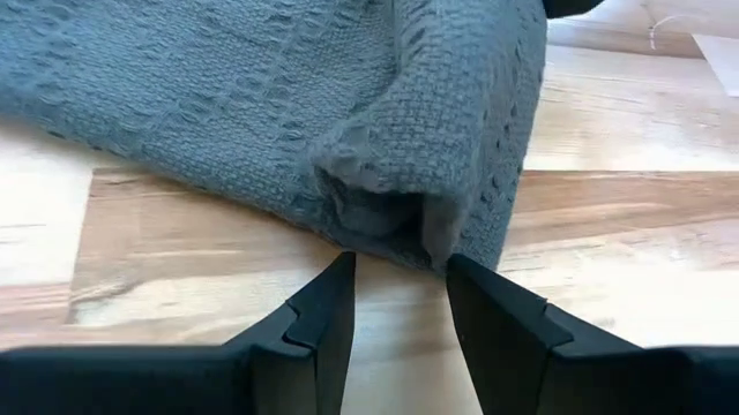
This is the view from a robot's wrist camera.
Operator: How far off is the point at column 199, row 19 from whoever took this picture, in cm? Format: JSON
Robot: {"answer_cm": 13.6}
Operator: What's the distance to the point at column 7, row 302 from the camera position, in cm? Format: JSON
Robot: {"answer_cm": 9.8}
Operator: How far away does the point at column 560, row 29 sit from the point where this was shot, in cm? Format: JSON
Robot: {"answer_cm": 18.7}
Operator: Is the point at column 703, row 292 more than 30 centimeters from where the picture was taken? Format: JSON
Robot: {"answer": false}
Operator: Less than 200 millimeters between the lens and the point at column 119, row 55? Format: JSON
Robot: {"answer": true}
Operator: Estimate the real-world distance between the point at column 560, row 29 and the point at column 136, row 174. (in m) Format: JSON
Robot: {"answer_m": 0.201}
